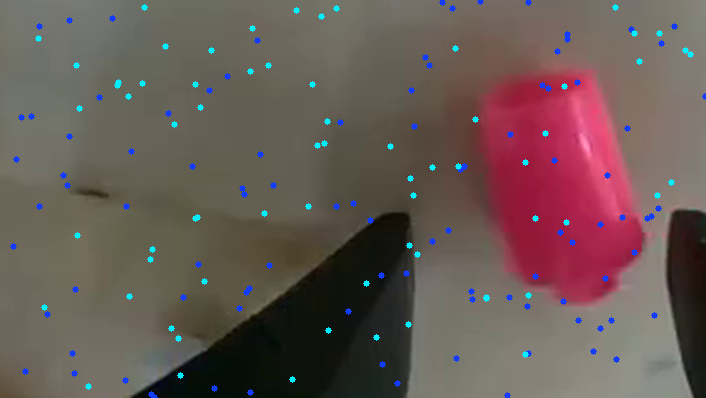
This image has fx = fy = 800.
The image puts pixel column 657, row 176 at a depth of 110 millimetres.
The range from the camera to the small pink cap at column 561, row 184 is 100 millimetres.
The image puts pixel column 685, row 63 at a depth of 104 millimetres.
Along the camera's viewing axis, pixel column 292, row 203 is 109 millimetres out.
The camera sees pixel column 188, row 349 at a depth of 116 millimetres.
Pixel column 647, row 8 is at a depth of 101 millimetres.
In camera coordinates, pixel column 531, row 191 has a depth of 101 millimetres.
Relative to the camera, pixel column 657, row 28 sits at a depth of 102 millimetres.
